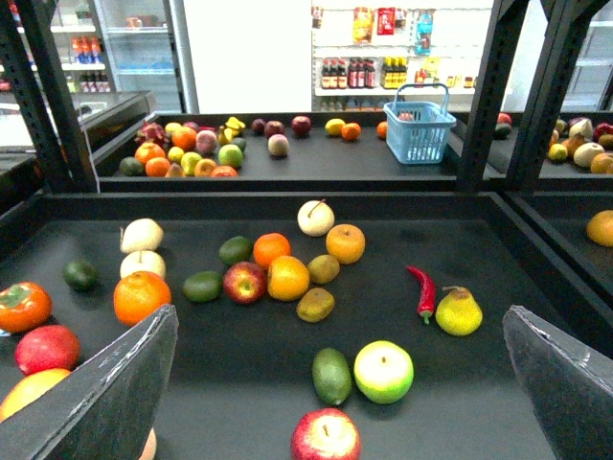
The red apple @ (327, 435) — how far ahead of the fingertips along the approach axis? Report lengths in m.
0.188
